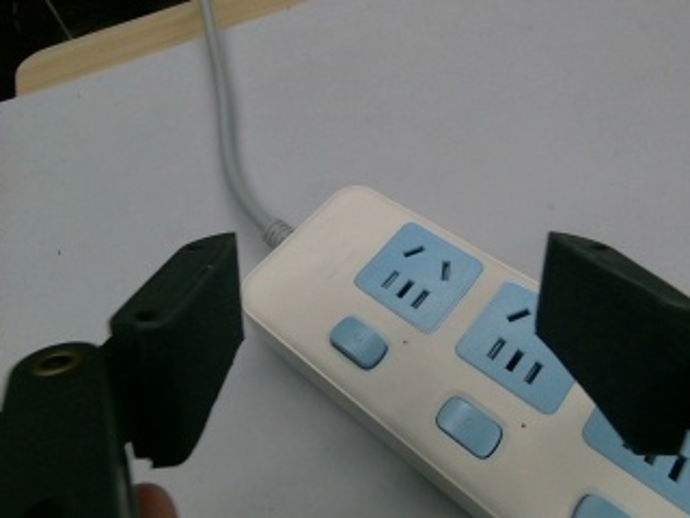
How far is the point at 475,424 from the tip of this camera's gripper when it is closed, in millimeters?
52

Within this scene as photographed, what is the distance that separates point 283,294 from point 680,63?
0.850ft

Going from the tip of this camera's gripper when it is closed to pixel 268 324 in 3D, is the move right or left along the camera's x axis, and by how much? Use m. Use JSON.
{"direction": "left", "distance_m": 0.040}

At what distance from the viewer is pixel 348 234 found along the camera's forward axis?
0.18 m

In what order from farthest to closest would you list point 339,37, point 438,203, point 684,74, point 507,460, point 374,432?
point 339,37 > point 684,74 > point 438,203 > point 374,432 > point 507,460

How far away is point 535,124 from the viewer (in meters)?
0.24

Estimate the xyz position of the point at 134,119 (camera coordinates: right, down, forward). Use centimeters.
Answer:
(-12.5, -8.3, 27.9)

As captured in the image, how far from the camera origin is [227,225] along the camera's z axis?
0.738 ft

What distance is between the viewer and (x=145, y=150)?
0.26 meters

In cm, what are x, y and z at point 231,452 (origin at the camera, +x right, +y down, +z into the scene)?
(-4.0, 6.8, 16.6)

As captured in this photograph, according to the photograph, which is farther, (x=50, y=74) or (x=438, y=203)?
(x=50, y=74)

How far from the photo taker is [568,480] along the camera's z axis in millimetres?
123

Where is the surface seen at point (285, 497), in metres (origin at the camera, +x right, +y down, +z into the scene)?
(-0.020, 0.080, 0.156)

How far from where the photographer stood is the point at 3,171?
0.27 meters

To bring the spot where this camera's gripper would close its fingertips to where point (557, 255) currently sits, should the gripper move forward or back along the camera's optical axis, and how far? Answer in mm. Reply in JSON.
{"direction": "back", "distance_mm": 19}

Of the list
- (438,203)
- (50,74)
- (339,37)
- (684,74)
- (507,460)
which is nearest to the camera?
(507,460)

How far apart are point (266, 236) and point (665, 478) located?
0.15m

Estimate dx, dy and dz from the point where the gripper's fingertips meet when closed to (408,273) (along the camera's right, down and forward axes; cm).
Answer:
(0.9, -0.2, 5.3)

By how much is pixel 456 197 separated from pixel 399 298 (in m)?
0.08

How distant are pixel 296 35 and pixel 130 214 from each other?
16.6cm

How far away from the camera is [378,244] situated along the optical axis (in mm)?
173

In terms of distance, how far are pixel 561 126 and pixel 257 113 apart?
0.17m

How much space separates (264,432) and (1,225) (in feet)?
0.60

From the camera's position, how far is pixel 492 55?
0.28 m

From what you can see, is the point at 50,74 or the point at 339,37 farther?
the point at 50,74

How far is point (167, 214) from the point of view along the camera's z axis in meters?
0.23

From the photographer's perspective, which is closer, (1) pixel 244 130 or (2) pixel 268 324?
(2) pixel 268 324
